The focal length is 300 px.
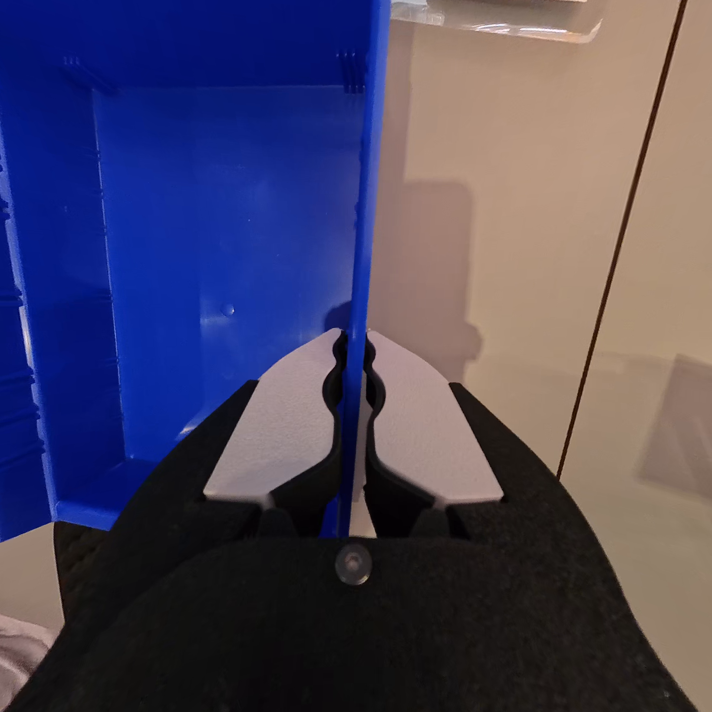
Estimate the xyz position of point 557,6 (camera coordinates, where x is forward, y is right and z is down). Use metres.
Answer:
(0.147, 0.100, -0.172)

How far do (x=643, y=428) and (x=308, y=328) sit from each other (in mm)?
239

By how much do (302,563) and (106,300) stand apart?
0.241 meters

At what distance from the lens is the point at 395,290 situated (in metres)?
0.188

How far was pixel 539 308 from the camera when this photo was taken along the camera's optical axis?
0.578 ft

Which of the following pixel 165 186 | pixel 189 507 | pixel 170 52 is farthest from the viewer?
pixel 165 186

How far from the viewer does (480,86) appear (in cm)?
16.0

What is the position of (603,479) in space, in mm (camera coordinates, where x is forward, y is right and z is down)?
(214, 177, 88)

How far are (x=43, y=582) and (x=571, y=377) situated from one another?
0.503 meters

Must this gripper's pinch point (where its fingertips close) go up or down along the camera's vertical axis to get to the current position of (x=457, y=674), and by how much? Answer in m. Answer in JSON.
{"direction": "down", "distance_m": 0.051}

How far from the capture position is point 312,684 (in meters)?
0.037

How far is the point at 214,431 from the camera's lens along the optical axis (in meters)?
0.077

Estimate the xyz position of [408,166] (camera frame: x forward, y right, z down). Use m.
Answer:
(0.173, 0.030, -0.110)

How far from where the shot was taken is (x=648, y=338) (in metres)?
0.193

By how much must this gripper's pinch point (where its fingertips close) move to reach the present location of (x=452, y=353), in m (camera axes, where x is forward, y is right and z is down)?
(0.047, 0.062, 0.008)

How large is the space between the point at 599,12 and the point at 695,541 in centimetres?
33.4

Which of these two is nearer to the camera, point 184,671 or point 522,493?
point 184,671

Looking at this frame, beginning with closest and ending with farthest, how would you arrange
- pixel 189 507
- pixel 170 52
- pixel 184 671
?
1. pixel 184 671
2. pixel 189 507
3. pixel 170 52

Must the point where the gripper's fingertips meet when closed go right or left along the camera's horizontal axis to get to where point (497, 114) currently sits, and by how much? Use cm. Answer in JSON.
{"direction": "right", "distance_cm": 7.7}

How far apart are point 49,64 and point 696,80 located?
35.3cm

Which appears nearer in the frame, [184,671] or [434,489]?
[184,671]

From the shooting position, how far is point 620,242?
184 millimetres

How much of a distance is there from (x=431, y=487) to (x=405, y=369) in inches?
1.69

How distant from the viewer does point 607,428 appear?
0.208 metres

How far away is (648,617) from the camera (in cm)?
23.1

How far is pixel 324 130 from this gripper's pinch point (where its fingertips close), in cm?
11.8
